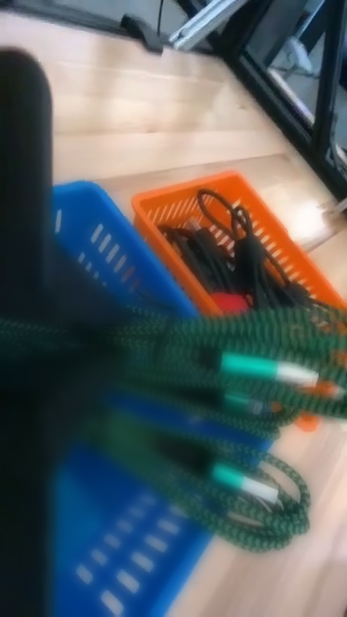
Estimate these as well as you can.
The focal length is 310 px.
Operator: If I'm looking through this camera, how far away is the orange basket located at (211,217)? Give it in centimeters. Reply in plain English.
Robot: From where the picture was taken, the orange basket located at (211,217) is about 21 centimetres away.
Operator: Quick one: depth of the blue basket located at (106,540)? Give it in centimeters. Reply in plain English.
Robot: Measured from the camera, the blue basket located at (106,540) is 13 centimetres away.
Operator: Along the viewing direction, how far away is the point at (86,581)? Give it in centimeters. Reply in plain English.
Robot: The point at (86,581) has a depth from the camera of 11 centimetres.
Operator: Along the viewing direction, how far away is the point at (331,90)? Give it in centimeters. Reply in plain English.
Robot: From the viewpoint of this photo, the point at (331,90) is 42 centimetres away.
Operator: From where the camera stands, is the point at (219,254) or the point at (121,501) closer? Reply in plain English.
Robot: In the comparison between the point at (219,254) and the point at (121,501), the closer to the camera is the point at (121,501).
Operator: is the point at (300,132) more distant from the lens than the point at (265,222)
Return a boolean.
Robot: true
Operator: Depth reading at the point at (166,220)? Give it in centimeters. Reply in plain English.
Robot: The camera sees the point at (166,220) at a depth of 21 centimetres.
